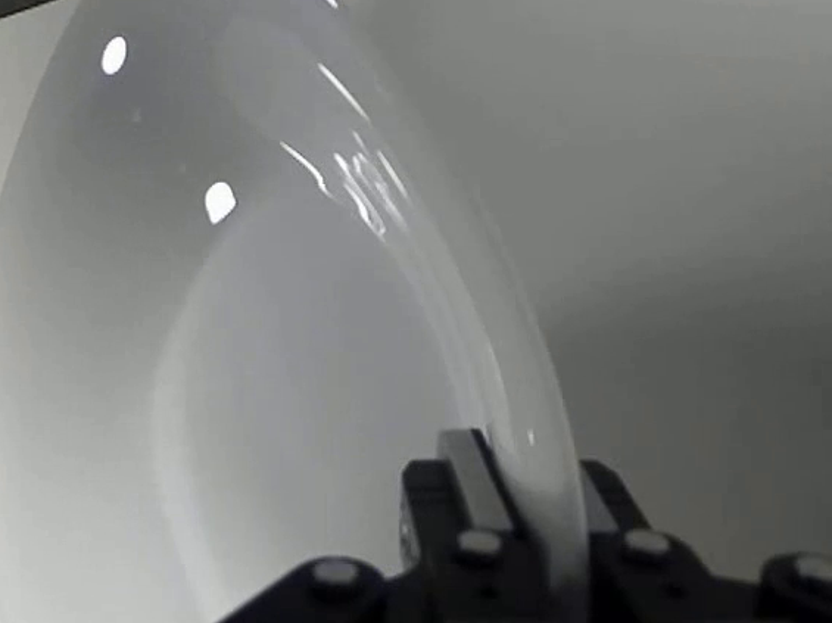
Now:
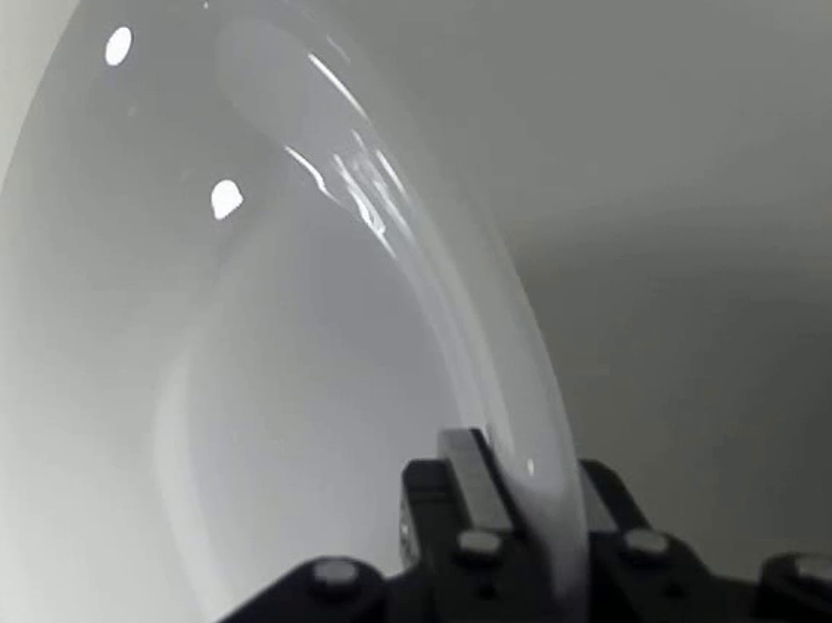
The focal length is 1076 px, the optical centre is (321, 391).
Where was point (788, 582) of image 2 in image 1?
on the gripper
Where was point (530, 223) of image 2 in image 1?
hidden
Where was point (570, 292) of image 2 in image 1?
out of view
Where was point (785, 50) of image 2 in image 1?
[674, 491]
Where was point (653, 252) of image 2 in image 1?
hidden
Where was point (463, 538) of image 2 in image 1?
on the gripper
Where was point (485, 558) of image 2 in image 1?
on the gripper
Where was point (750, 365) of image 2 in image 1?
out of view
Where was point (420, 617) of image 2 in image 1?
on the gripper
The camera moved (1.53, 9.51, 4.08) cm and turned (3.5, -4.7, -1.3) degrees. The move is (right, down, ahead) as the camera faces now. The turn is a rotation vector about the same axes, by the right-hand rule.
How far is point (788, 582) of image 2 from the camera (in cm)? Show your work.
Same point in image 1: it moves with the camera, so can't triangulate
Depth by eye ≈ 12.3 cm
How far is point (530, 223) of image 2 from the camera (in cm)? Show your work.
Same point in image 1: hidden, so can't triangulate
Depth by eye ≈ 22.2 cm
